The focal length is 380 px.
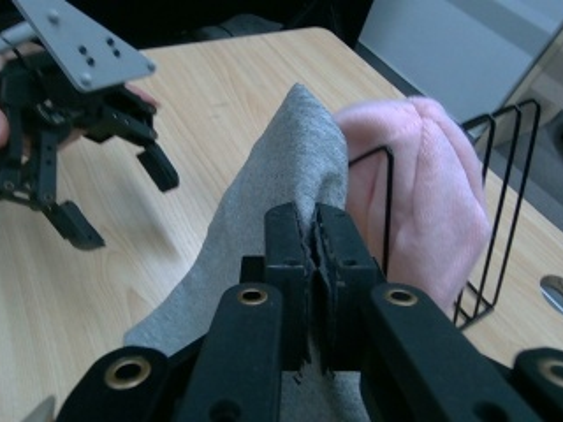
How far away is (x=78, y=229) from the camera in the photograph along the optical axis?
245mm

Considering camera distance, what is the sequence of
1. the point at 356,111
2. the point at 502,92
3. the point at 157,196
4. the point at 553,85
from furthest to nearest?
the point at 502,92, the point at 553,85, the point at 157,196, the point at 356,111

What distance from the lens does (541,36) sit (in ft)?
3.94

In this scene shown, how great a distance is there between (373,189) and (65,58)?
0.19m

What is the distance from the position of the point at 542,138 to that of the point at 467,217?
182.9 cm

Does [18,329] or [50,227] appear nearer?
[18,329]

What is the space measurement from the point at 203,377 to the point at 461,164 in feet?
0.68

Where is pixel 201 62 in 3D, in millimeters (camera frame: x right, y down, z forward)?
(-116, -215, 549)

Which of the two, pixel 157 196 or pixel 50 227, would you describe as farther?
pixel 157 196

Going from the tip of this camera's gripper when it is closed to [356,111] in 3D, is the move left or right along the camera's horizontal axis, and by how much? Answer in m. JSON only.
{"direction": "right", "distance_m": 0.037}

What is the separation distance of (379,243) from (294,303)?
17.1cm

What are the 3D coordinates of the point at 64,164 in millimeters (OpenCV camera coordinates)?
(-224, -48, 386)

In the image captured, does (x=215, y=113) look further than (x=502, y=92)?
No

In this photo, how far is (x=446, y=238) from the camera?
221 mm

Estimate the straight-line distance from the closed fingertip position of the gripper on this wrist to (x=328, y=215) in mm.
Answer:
13

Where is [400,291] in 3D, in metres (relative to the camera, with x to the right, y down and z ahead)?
(0.022, 0.015, 0.071)

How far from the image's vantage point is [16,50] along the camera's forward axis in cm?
22.6

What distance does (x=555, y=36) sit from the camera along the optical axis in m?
1.18

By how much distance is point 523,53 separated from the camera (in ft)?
4.12

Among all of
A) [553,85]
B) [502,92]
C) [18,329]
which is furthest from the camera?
[502,92]

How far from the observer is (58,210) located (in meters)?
0.24

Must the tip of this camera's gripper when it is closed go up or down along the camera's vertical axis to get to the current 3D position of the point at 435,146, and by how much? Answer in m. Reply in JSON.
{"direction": "up", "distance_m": 0.041}

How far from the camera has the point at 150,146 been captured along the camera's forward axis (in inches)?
12.06

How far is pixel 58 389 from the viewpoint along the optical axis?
26.2cm

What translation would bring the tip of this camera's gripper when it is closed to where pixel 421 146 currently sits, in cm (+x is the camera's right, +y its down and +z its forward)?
(7.0, -4.2, 9.8)

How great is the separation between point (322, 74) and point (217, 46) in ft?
0.55

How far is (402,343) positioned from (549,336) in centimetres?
40.5
